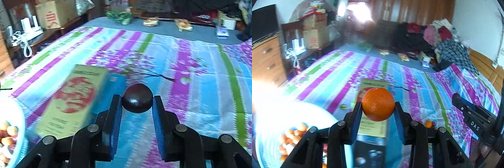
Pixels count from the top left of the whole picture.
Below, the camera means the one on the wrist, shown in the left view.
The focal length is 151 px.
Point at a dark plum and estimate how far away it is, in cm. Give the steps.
Location: (138, 98)
Endpoints: (122, 98), (152, 98)
Size in the image = 152 - 122 = 30 px
True size ~ 2.5 cm
Distance = focal length * true size / size in the image = 151 * 2.5 / 30 = 12.6 cm
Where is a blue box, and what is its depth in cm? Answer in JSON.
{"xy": [115, 82], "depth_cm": 45.4}
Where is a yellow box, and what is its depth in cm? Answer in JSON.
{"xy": [76, 102], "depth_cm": 33.4}
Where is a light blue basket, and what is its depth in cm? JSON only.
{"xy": [17, 119], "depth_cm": 26.7}
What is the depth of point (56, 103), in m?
0.335
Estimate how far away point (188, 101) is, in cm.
48.5
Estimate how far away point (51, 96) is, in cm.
49.5
